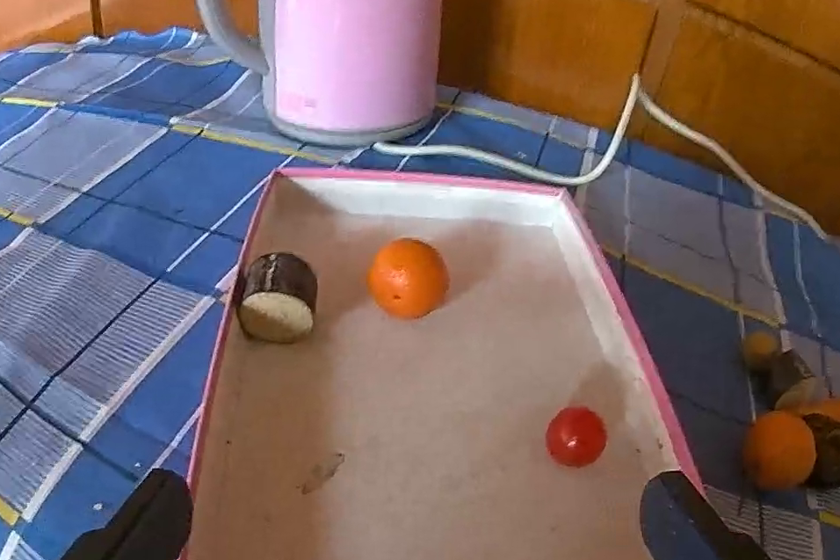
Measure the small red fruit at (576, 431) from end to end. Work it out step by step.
True size ~ 2.6 cm
Endpoints: (576, 405), (576, 468)
Size in the image = 468 - 405 = 63 px
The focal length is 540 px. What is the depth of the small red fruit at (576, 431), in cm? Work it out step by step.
Distance = focal length * true size / size in the image = 540 * 2.6 / 63 = 22.3 cm
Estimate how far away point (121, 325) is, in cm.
24.6
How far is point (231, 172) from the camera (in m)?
0.361
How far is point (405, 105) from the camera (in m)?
0.393
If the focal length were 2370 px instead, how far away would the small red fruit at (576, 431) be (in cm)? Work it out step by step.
Distance = focal length * true size / size in the image = 2370 * 2.6 / 63 = 97.8 cm
